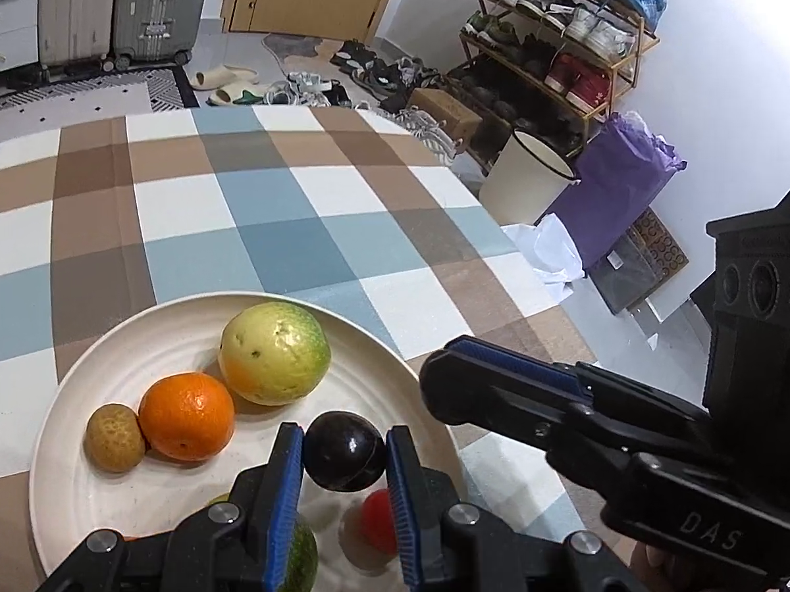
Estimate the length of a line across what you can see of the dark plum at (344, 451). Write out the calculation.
True span ≈ 2.6 cm
Edges: (344, 411), (344, 493)
Apparent span = 493 − 411 = 82 px
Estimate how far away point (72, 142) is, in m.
0.27
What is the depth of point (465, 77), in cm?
137.5
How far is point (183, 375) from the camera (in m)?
0.15
